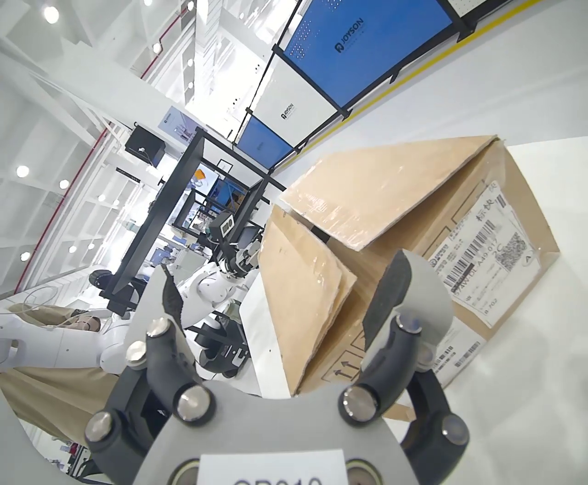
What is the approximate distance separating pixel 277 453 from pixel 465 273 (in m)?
0.20

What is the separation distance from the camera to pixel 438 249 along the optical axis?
0.17 meters

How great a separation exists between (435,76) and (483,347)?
2.17 m

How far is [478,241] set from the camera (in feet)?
0.58

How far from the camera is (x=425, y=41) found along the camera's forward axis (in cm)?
168.2

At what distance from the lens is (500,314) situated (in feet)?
0.67

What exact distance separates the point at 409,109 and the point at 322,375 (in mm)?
2103

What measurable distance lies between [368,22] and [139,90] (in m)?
3.01

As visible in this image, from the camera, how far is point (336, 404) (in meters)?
0.06

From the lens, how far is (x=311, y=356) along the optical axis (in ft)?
0.60

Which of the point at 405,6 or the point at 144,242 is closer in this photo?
the point at 144,242

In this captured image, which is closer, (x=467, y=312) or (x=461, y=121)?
(x=467, y=312)

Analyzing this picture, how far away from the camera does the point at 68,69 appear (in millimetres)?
2668

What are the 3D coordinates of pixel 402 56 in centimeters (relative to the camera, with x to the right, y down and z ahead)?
(104.6, -164.3, 188.6)

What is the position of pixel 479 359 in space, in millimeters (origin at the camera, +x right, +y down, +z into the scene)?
(197, 124, 211)

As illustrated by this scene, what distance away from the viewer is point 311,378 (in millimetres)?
184

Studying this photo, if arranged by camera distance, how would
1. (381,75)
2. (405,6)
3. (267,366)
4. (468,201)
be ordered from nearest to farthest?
(468,201) < (267,366) < (405,6) < (381,75)
